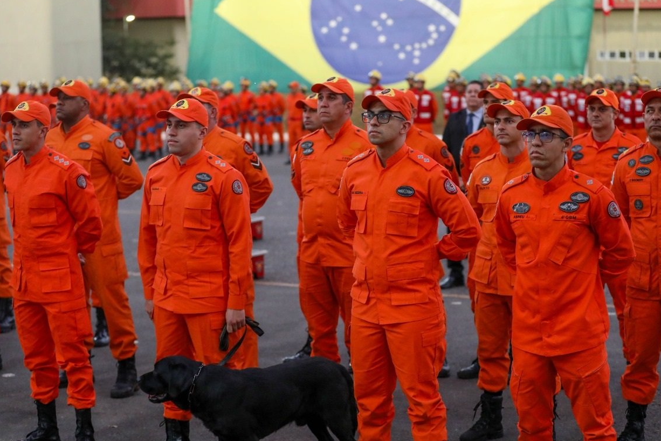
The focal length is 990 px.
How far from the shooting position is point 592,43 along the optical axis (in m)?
37.6

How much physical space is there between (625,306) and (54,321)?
3717 millimetres

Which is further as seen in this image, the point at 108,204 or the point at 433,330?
the point at 108,204

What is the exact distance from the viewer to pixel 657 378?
6325 mm

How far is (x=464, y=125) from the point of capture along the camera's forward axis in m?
11.9

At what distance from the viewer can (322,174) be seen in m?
7.49

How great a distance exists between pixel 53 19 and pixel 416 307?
33717 millimetres

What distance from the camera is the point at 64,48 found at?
1466 inches

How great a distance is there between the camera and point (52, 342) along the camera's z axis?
21.6ft

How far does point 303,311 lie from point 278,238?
6.97 meters

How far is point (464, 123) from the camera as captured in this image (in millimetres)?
11941

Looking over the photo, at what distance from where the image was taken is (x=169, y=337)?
20.3 feet

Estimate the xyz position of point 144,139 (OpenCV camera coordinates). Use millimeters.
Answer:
(-5234, -2275, 27888)

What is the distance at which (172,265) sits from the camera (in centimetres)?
612

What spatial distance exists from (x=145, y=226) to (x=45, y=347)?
1054 millimetres

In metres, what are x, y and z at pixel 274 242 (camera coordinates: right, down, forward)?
(-0.81, 0.32, 14.21)

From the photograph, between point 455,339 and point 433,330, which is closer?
point 433,330

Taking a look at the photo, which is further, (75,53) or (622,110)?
(75,53)

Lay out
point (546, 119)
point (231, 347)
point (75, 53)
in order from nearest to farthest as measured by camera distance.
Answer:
point (546, 119) → point (231, 347) → point (75, 53)

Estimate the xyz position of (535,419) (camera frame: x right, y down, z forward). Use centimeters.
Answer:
(108, 105, 518)

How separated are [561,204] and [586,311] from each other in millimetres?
569

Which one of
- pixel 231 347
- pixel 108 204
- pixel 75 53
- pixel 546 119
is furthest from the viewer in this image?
pixel 75 53

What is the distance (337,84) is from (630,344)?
2764 millimetres
